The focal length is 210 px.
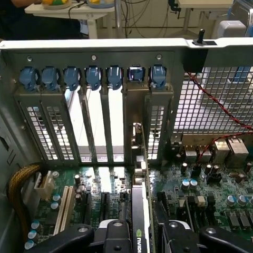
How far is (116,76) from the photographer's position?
0.619 ft

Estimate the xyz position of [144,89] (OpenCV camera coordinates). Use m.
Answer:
(0.016, -0.034, 0.188)

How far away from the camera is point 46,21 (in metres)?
1.66

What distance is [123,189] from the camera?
24.0 cm

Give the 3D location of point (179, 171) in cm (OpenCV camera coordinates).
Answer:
(6.6, 5.6, 25.9)

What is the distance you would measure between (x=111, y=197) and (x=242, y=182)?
157 millimetres

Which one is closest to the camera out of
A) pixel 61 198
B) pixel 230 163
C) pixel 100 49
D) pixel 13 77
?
pixel 100 49

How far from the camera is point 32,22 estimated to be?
1.68 meters

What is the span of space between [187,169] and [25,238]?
194 mm

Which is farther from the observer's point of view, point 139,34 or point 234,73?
point 139,34

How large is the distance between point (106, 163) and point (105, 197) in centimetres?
4.9

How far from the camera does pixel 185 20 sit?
8.819 ft

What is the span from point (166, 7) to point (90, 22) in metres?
1.95

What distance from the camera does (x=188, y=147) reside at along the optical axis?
0.27 m

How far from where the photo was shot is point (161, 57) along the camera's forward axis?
181 millimetres

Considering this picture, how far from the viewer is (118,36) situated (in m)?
0.62

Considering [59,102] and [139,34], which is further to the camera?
[139,34]

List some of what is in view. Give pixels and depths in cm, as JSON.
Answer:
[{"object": "gpu", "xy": [138, 210], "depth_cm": 14.2}]
